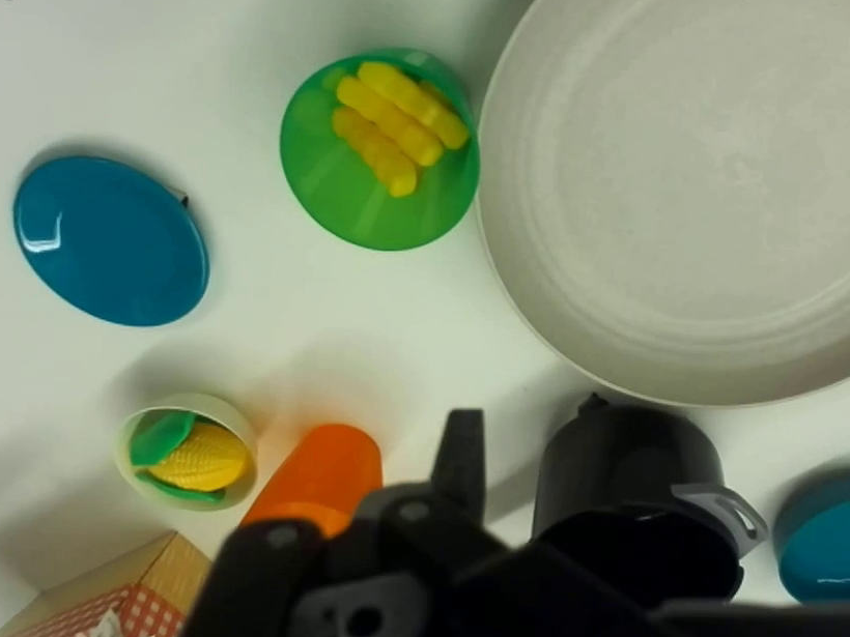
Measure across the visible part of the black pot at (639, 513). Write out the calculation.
Real span: about 12.0 cm
Opposite edges: (552, 440), (738, 560)
Span in pixels = sqrt((738 - 552)^2 + (560 - 440)^2) = 221 px
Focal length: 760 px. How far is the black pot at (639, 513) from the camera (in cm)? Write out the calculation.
Depth = focal length * real span / span in pixels = 760 * 12.0 / 221 = 41.3 cm
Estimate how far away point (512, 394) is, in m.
0.452
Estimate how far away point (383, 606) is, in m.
0.115
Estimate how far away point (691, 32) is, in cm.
33.7
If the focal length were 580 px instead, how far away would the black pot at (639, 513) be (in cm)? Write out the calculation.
Depth = focal length * real span / span in pixels = 580 * 12.0 / 221 = 31.5 cm
